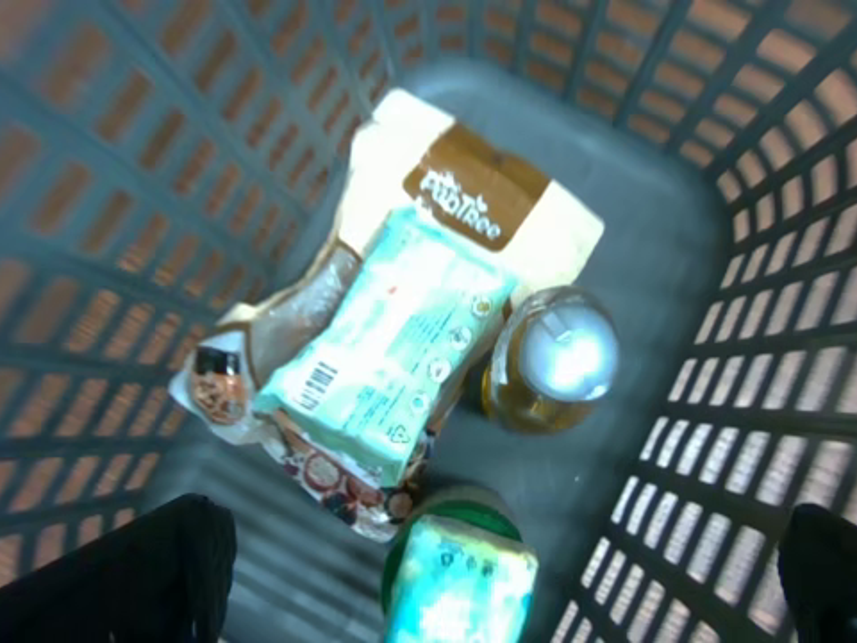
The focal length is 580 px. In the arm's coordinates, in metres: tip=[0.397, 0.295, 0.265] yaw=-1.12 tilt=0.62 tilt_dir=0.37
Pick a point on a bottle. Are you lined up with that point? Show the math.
Bottle: at (552, 368)
Spot straight below the gripper: (472, 450)
Error right in the picture ≈ 0.021 m
Error up in the picture ≈ 0.033 m
Picture right, in the arm's axes = (cos(yaw), sin(yaw)) = (cos(-1.12), sin(-1.12)) = (0.436, -0.900)
Picture up, in the arm's axes = (-sin(yaw), cos(yaw)) = (0.900, 0.436)
Move = error right × picture right + error up × picture up = 0.021 × (0.436, -0.900) + 0.033 × (0.900, 0.436) = (0.039, -0.005) m
Target = tip + move = (0.397, 0.295) + (0.039, -0.005) = (0.436, 0.290) m
Distance to move = √(0.039² + (-0.005)²) = 0.039 m
Lined up (within 0.02 m)? 0.039 ≥ 0.02, so no
